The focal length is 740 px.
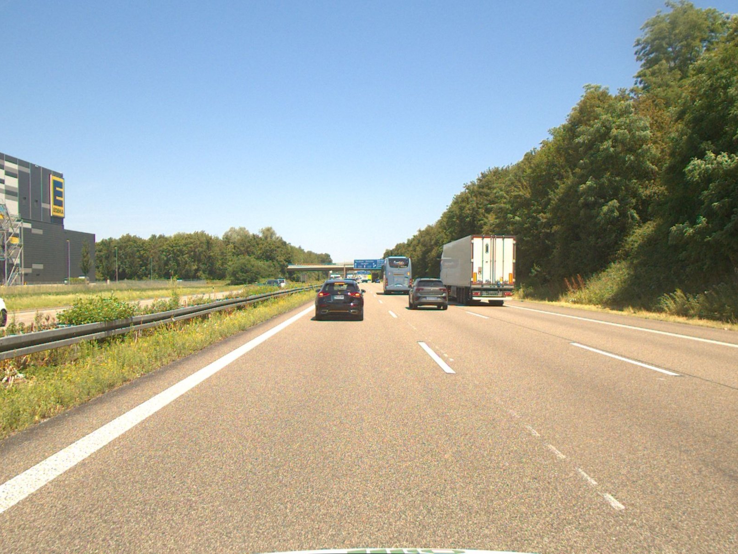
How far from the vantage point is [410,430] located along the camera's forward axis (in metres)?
7.68

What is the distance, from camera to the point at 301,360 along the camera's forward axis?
14.1 meters

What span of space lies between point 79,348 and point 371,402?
22.6 ft

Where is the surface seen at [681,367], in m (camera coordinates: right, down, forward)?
(5.63, 1.56, 13.44)

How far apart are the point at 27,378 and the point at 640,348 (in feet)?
42.5

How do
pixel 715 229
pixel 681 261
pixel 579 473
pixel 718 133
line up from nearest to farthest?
1. pixel 579 473
2. pixel 715 229
3. pixel 718 133
4. pixel 681 261

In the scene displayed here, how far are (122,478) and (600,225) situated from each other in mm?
49403

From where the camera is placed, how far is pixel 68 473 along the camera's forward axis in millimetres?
5900

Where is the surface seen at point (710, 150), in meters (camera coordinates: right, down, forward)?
(15.80, -5.60, 34.53)

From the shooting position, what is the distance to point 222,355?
15.2m

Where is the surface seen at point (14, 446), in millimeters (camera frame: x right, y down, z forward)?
(-3240, 1475, 6814)

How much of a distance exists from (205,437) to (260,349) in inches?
352

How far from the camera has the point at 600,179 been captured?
52654 millimetres

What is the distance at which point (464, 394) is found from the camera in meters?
10.2

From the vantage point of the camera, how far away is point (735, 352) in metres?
16.6

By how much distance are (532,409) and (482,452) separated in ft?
8.28

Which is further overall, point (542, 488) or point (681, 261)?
point (681, 261)

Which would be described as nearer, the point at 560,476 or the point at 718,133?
the point at 560,476

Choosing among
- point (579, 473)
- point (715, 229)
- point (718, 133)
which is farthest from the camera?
point (718, 133)

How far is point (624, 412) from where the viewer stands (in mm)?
8913

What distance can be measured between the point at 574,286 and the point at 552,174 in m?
18.7

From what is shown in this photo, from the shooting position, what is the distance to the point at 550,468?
6.15 m

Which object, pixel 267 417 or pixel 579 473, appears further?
pixel 267 417
